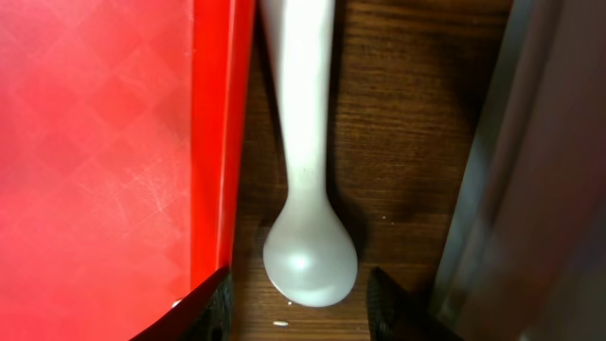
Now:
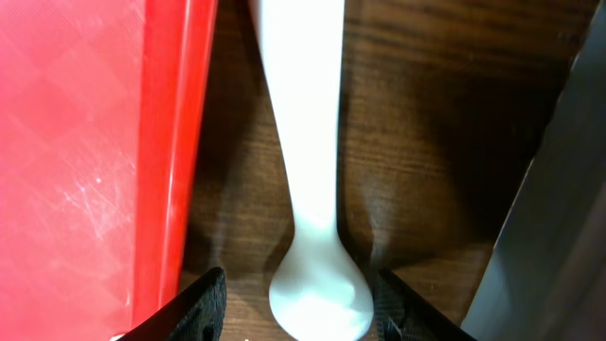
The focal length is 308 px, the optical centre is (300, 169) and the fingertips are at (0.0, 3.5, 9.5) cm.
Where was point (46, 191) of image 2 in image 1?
[118, 172]
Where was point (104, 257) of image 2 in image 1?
[165, 228]
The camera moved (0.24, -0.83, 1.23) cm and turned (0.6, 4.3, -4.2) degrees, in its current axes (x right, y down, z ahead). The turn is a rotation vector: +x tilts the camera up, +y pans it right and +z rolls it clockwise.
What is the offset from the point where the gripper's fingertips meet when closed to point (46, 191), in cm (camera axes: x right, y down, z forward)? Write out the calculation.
In image 1: (118, 172)
Lens distortion: small
With the camera's turn undone = (118, 172) rotated by (-0.6, -4.3, 4.2) degrees = (86, 161)
Disparity in x = 86 − 46 = 40 px
Pixels from centre = 86 − 300 = -214 px
Depth = (focal length × move right − pixels from centre × move ahead) / disparity = (308 × 0.24 − (-214) × 1.23) / 40 = (73.92 − (-263.22)) / 40 = 337.14 / 40 = 8.4 cm
Right of the camera = (x − centre x) × depth / focal length = (46 − 300) × 8.4 / 308 = -6.9 cm
Down from the camera = (y − centre y) × depth / focal length = (191 − 169) × 8.4 / 308 = 0.6 cm
From the fingertips = (right, down, depth) − fingertips = (-6.9, 0.6, 8.4) − (0.0, 3.5, 9.5) = (-6.9, -2.9, -1.1) cm
If I closed now, would that point be between the fingertips? no
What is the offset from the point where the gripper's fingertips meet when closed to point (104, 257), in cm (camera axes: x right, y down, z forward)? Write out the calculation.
In image 1: (165, 228)
Lens distortion: small
With the camera's turn undone = (165, 228) rotated by (-0.6, -4.3, 4.2) degrees = (132, 222)
Disparity in y = 222 − 257 = -35 px
Pixels from centre = 222 − 169 = 53 px
Depth = (focal length × move down − pixels from centre × move ahead) / disparity = (308 × (-0.83) − 53 × 1.23) / (-35) = (-255.64 − 65.19) / (-35) = -320.83 / (-35) = 9.2 cm
Right of the camera = (x − centre x) × depth / focal length = (104 − 300) × 9.2 / 308 = -5.9 cm
Down from the camera = (y − centre y) × depth / focal length = (257 − 169) × 9.2 / 308 = 2.6 cm
From the fingertips = (right, down, depth) − fingertips = (-5.9, 2.6, 9.2) − (0.0, 3.5, 9.5) = (-5.9, -0.9, -0.3) cm
If I closed now, would that point be between the fingertips? no
